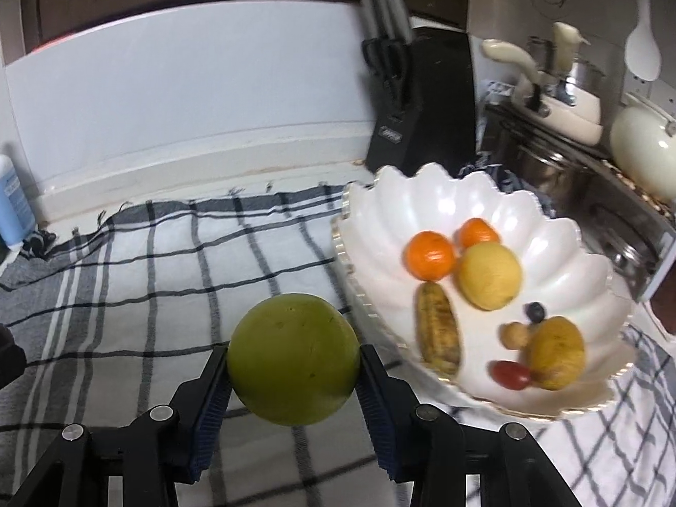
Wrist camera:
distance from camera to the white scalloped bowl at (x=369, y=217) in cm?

27 centimetres

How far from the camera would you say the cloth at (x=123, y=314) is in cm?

24 centimetres

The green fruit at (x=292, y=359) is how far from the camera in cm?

9 centimetres

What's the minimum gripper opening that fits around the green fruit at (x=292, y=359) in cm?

4 centimetres

